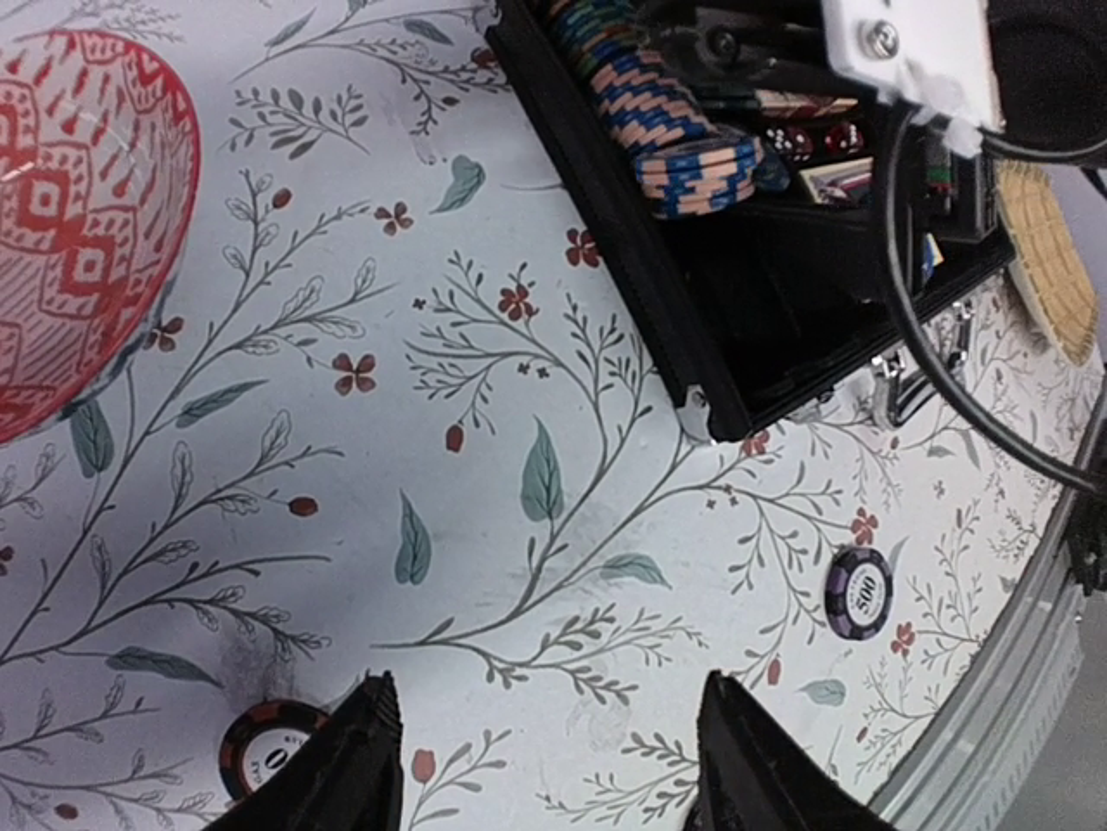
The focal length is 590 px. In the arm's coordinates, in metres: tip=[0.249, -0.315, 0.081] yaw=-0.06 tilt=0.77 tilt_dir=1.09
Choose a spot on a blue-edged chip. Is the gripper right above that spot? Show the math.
Blue-edged chip: pixel (858, 580)
Where the gripper would land: (454, 642)
Gap right in the image ≈ 0.165 m
Gap up in the image ≈ 0.010 m
Image right, in the arm's axes = (cos(yaw), sin(yaw)) = (cos(-0.06), sin(-0.06)) = (0.998, -0.060)
Image up, in the arm's axes = (-sin(yaw), cos(yaw)) = (0.060, 0.998)
Move = gap right × image right + gap up × image up = 0.165 × (0.998, -0.060) + 0.010 × (0.060, 0.998) = (0.165, 0.000) m
Target = tip + move = (0.249, -0.315) + (0.165, 0.000) = (0.414, -0.315) m
Distance to move = √(0.165² + 0.000²) = 0.165 m
Lined up (within 0.02 m)? 0.165 ≥ 0.02, so no
